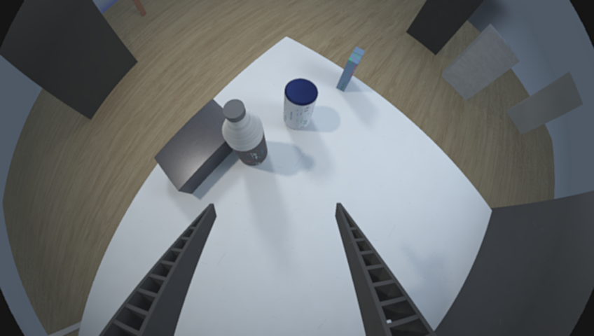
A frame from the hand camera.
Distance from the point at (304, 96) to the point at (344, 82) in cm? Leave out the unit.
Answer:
18
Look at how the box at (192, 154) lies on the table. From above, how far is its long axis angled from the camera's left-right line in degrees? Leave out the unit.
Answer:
47
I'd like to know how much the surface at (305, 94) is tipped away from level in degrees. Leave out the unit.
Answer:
0
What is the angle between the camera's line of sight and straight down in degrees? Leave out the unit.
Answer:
13
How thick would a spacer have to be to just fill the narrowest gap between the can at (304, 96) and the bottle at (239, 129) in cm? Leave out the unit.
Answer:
7
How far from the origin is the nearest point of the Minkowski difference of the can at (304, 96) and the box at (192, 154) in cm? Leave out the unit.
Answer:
10
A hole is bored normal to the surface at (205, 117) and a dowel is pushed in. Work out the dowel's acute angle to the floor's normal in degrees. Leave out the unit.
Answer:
0
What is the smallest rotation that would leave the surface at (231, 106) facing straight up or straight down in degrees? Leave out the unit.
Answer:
0
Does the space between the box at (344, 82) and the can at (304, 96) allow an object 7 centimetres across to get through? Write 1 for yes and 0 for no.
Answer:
1
